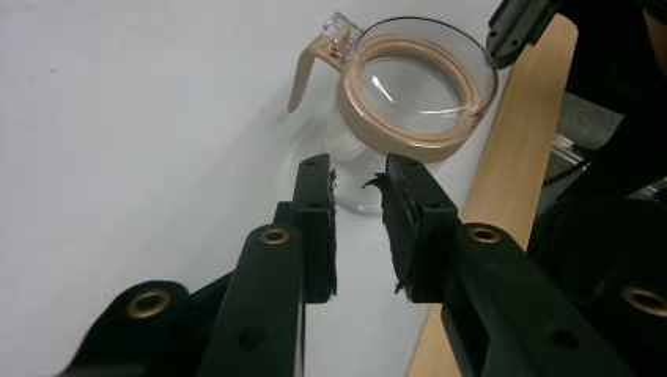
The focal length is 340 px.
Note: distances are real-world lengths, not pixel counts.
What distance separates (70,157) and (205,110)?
9.3 cm

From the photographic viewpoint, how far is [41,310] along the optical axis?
0.183 meters

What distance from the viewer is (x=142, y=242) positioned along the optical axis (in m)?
0.209

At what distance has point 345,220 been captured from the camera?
0.802ft

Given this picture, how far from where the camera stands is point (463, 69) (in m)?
0.197

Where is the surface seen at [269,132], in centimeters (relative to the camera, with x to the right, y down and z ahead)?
(-5.0, -4.4, 26.5)

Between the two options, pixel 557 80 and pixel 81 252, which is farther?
pixel 557 80

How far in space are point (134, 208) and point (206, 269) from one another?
6.2 cm

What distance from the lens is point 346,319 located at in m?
0.213

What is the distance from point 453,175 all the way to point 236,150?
0.574 feet

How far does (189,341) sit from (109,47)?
296 millimetres

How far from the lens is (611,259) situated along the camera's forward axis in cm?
27.3

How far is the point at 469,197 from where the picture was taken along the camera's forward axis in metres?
0.280

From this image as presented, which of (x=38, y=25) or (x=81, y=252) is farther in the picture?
(x=38, y=25)

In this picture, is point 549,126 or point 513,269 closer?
point 513,269

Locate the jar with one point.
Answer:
(409, 101)

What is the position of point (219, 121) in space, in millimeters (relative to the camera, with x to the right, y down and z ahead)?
(-87, -51, 260)

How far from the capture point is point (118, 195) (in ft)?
0.719
